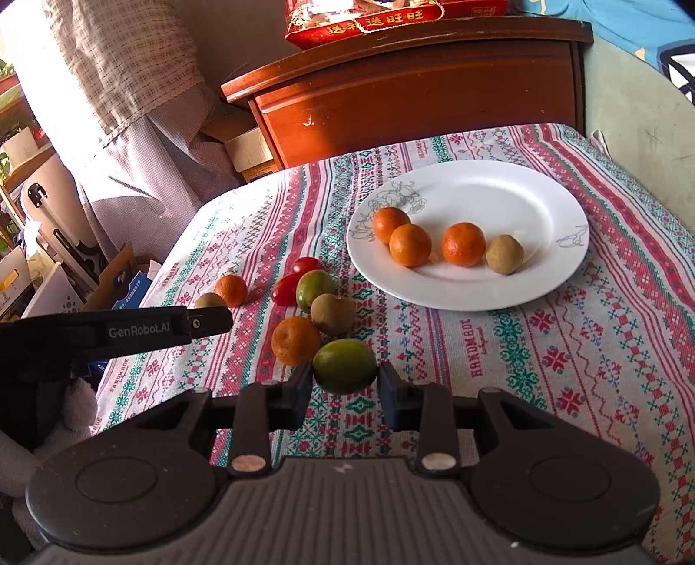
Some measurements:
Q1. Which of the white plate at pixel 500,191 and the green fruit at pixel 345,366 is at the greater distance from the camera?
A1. The white plate.

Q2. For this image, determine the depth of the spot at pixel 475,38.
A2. 26.0cm.

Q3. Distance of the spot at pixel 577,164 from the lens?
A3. 26.5cm.

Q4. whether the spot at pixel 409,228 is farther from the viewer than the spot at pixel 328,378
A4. Yes.

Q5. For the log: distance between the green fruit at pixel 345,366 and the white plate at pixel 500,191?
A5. 23.7cm.

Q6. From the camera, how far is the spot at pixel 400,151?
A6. 37.3cm.

